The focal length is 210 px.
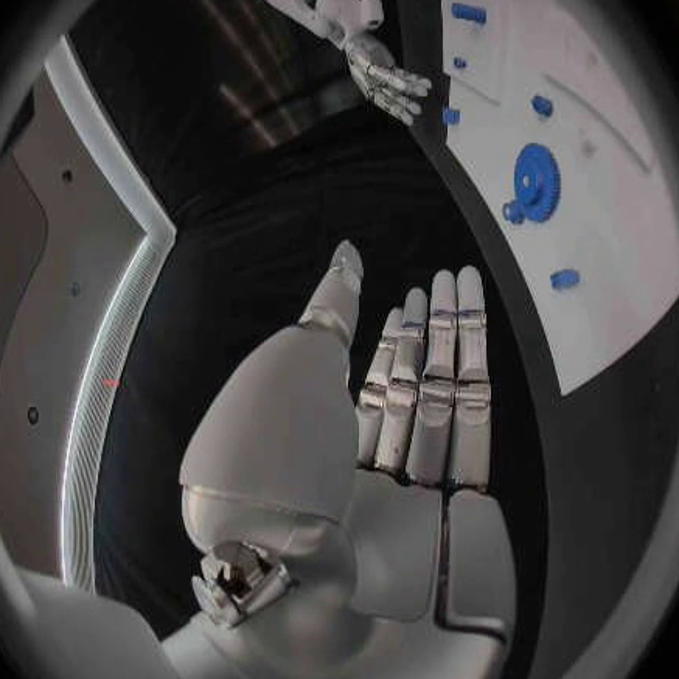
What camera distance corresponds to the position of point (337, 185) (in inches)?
40.31

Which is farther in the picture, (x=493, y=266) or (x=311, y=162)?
(x=311, y=162)

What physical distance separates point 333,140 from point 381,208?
1.820 feet

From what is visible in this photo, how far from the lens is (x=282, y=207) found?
3.478 ft

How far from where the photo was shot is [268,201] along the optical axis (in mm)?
1126

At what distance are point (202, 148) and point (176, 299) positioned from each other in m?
0.756

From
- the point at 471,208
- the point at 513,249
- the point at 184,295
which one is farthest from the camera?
the point at 184,295

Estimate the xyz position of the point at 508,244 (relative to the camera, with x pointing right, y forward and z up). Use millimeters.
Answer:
(211, 207, 95)

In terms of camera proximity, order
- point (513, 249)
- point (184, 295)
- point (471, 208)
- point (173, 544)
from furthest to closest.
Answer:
point (184, 295), point (173, 544), point (471, 208), point (513, 249)

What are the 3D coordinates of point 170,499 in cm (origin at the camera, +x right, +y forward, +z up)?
(-62.9, 55.0, -47.8)

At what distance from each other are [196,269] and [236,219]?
1.122 feet

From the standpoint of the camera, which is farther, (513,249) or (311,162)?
(311,162)

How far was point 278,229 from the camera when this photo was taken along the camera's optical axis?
983mm

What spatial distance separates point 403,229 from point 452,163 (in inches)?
20.47

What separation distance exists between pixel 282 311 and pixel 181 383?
0.513 meters

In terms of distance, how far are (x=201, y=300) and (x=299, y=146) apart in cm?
90.3

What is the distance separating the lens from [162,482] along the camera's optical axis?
581 mm

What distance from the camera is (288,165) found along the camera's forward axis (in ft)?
3.755

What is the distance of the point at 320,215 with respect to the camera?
95.2cm

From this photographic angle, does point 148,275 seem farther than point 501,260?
Yes

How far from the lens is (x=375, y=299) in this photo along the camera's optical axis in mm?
697

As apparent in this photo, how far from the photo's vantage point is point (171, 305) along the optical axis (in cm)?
96.5

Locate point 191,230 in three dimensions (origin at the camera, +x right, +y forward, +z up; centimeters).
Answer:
(-108.0, 126.5, 65.2)
